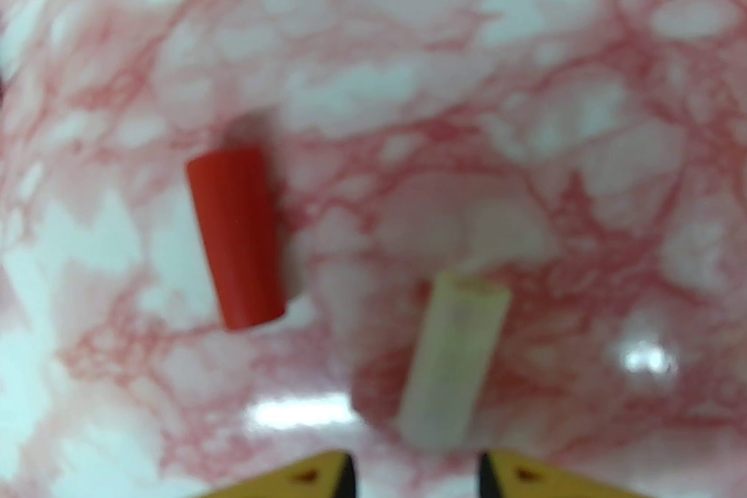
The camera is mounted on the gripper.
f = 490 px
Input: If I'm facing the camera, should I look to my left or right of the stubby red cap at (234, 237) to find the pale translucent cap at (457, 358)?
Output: left
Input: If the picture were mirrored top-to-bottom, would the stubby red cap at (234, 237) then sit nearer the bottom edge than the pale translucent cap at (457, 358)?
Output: yes
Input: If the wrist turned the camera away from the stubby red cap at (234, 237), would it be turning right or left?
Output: right
